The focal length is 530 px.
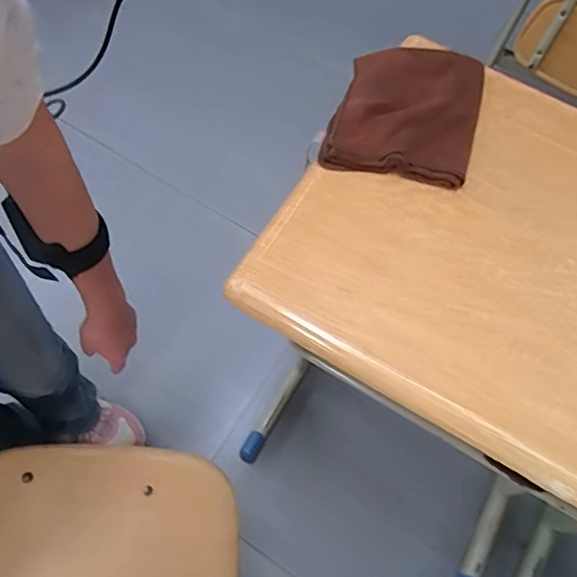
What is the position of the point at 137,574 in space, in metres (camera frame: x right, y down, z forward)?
(-0.194, 0.367, 0.680)

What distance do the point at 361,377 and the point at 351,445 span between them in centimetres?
73.5

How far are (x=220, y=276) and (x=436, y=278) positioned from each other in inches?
35.38

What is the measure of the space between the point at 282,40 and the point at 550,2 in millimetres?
1198

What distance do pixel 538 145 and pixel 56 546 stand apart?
0.745 m

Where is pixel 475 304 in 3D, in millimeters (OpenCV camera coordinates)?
(172, 14, 487)

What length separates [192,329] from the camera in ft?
4.128

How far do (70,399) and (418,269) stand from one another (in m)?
0.764

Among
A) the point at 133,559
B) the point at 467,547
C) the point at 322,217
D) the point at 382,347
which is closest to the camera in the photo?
the point at 382,347

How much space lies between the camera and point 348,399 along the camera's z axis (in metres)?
1.166

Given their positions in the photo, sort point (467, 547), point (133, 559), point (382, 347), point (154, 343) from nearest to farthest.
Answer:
point (382, 347) < point (133, 559) < point (467, 547) < point (154, 343)

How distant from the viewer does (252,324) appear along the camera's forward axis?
1.246 metres

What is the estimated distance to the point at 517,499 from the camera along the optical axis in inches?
42.32

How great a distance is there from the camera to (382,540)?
1088 mm

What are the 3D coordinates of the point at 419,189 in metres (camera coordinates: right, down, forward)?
(0.134, -0.101, 0.540)

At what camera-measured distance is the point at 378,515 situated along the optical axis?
1.106m

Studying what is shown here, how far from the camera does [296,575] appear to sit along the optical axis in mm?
1061

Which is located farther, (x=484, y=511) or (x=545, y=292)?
(x=484, y=511)

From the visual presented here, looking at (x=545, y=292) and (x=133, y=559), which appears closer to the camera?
(x=545, y=292)

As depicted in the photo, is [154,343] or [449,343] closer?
[449,343]

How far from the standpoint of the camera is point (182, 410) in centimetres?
118.2

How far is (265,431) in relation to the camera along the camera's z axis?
117.1 cm

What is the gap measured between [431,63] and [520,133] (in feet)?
0.407
